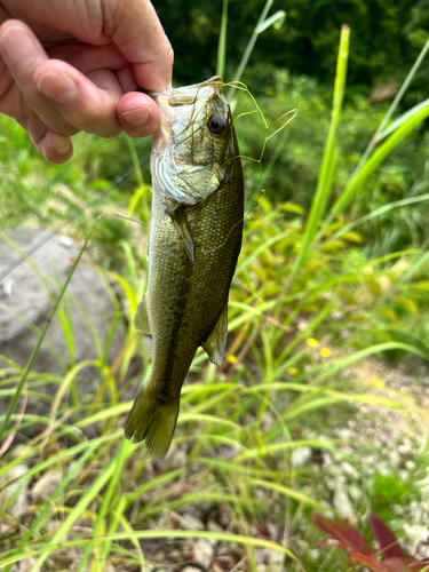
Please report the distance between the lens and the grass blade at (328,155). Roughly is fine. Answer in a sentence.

In camera coordinates, the grass blade at (328,155) has a depth of 348 mm.

